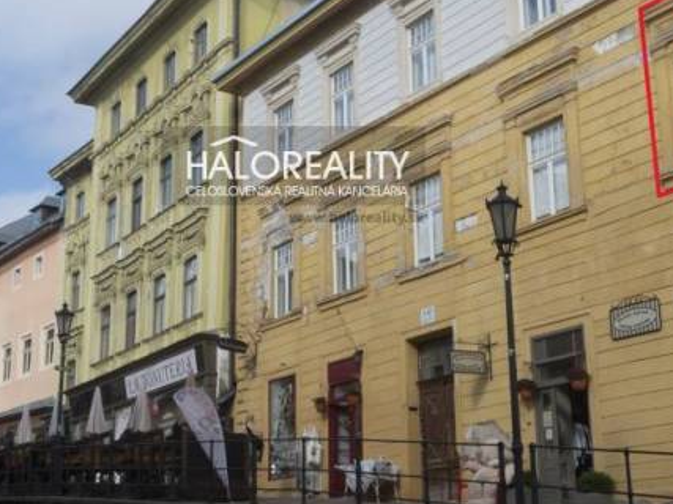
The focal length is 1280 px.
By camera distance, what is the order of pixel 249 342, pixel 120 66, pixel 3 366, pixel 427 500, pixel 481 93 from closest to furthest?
pixel 427 500
pixel 481 93
pixel 249 342
pixel 120 66
pixel 3 366

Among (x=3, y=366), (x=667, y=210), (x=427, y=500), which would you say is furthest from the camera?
(x=3, y=366)

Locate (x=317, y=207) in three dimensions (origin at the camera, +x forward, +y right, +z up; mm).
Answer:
(25789, -383, 908)

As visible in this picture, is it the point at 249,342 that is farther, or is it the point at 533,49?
the point at 249,342

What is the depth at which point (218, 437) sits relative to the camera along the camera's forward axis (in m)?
19.7

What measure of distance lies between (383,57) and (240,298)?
6967 mm

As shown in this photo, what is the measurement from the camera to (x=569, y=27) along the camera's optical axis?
64.8 feet

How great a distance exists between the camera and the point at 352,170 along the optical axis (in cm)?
2473

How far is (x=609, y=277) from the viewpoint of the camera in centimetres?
1851

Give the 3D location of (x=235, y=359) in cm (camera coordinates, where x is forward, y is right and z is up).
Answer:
(2801, -221, -235)

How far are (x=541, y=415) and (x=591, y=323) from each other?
1.72 metres

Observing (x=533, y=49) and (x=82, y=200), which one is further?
(x=82, y=200)

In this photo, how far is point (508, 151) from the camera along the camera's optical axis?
814 inches

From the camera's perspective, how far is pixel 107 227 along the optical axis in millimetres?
38122

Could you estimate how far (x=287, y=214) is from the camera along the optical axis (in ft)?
88.2

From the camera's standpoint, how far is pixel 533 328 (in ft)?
64.7

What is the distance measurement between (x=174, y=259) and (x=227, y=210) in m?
3.45

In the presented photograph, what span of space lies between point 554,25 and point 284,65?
9.14 m

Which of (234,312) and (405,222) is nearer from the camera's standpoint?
(405,222)

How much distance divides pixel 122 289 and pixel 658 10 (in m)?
21.2

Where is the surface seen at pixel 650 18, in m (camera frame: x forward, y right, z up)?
(18.35, 4.50, 3.36)

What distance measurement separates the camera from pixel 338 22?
85.1 feet

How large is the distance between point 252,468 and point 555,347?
199 inches
